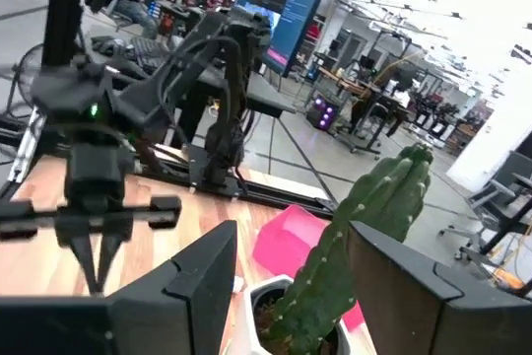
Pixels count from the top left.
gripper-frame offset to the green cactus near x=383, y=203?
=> Right: 0.096 metres; down: 0.064 metres; forward: 0.161 metres
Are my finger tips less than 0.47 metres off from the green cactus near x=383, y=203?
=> Yes
